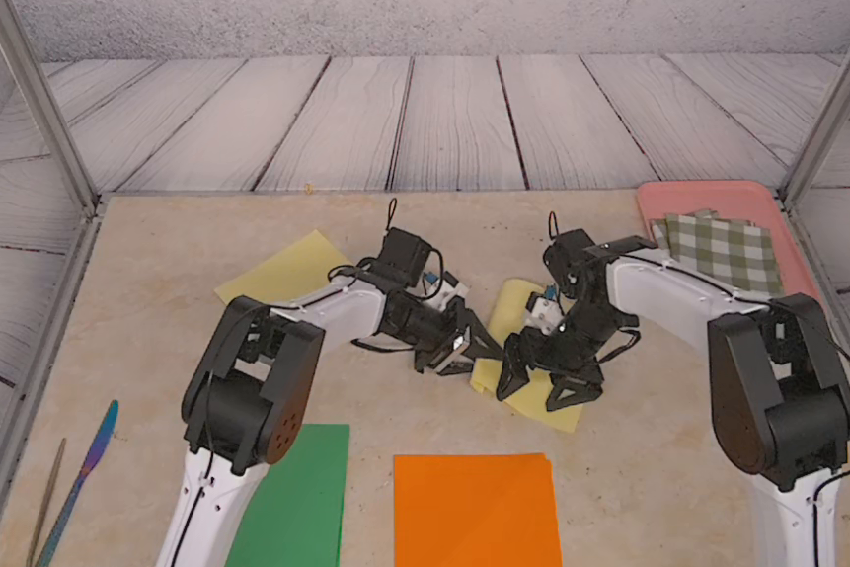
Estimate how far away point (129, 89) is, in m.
1.121
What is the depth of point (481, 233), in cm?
119.3
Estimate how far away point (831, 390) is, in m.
0.589
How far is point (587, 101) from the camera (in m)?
1.139
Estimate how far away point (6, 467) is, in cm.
95.7
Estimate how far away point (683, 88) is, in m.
1.121
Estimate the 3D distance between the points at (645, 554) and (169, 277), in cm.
76.0
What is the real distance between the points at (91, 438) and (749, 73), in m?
1.052
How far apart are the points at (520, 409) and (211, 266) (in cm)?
51.5
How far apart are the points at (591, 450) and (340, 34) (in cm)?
65.9
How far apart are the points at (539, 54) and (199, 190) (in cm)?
60.3
